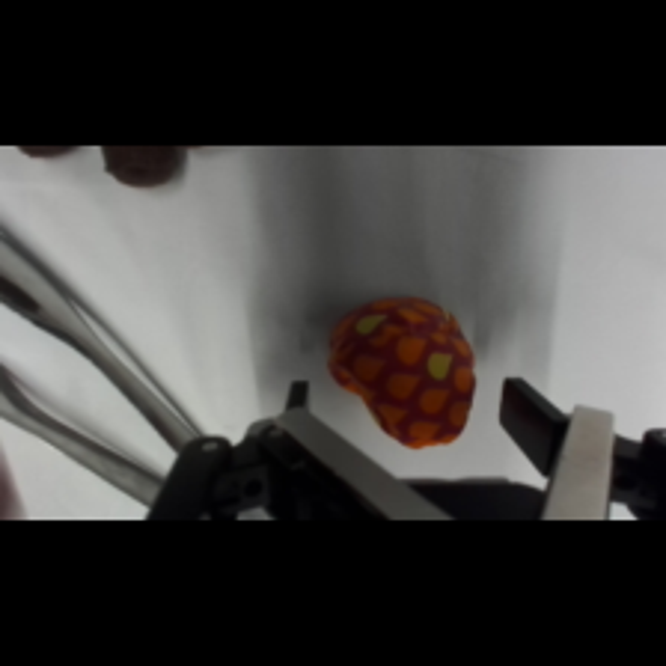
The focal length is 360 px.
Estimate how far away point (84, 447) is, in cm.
18.7
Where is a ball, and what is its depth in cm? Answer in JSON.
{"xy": [405, 373], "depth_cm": 13.5}
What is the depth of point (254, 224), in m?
0.164
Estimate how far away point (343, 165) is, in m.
0.158
